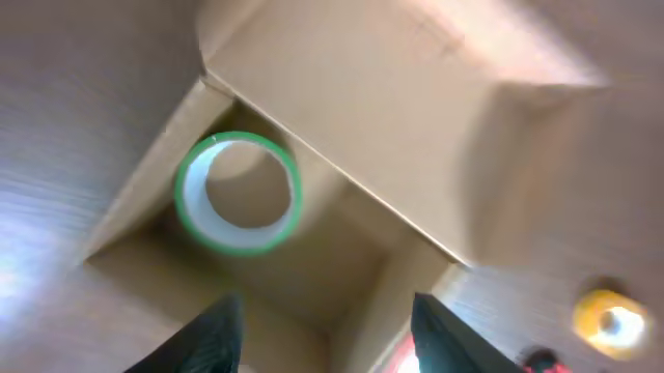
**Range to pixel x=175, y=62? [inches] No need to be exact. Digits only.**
11

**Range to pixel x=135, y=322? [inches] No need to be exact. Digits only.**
12

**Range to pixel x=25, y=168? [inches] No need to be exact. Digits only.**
11

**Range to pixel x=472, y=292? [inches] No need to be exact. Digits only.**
13

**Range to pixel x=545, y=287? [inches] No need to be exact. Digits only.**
13

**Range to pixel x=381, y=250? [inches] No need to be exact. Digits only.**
12

